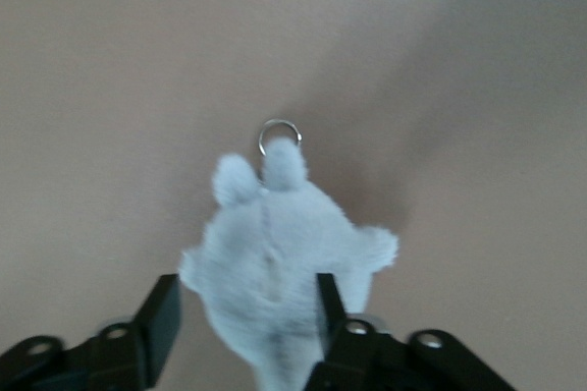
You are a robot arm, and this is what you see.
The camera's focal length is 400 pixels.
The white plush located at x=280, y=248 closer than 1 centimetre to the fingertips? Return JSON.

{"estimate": false}

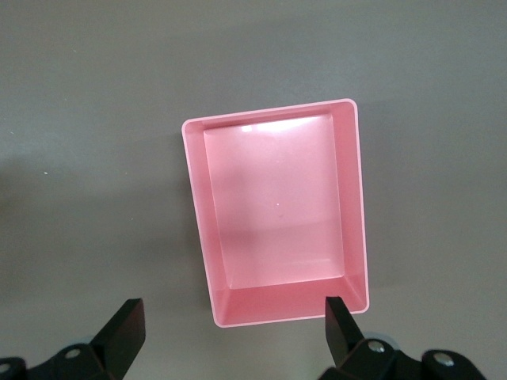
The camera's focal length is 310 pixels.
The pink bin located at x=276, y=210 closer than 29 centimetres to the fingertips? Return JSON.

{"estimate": false}

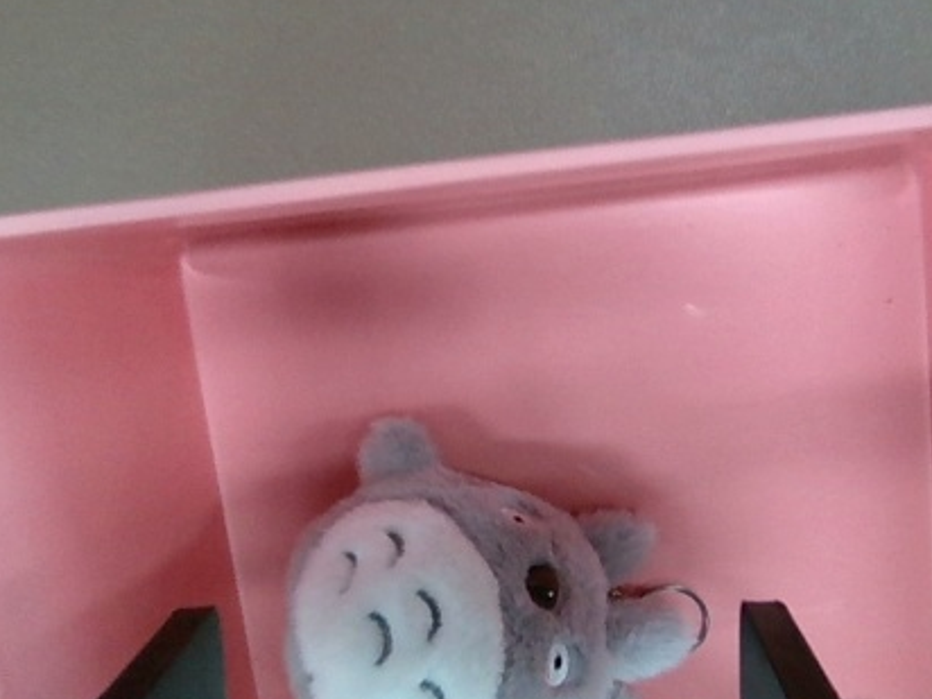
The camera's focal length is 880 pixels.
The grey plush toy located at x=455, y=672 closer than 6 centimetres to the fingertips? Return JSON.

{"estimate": true}

